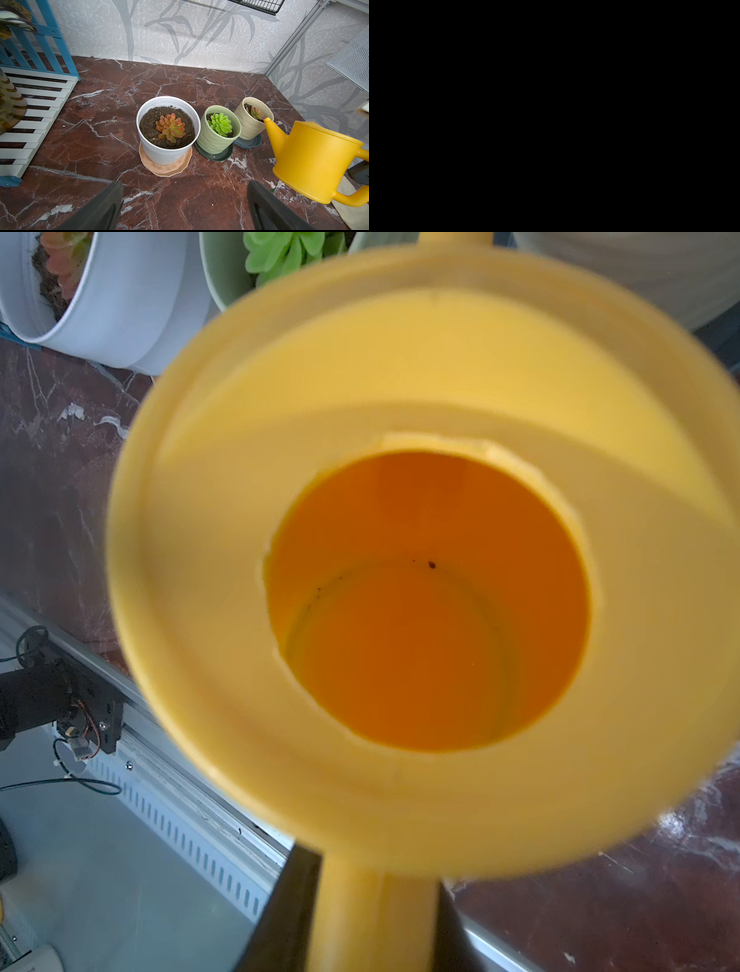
| nearest pick (the white round pot seen at x=165, y=153, the spot at x=278, y=120) | the white round pot seen at x=165, y=153 |
| camera range to the cream pot seen at x=247, y=127 | 388 mm |
| the pinkish succulent seen at x=257, y=113 camera range | 396 mm |
| camera range to the spot at x=43, y=57 | 433 mm |
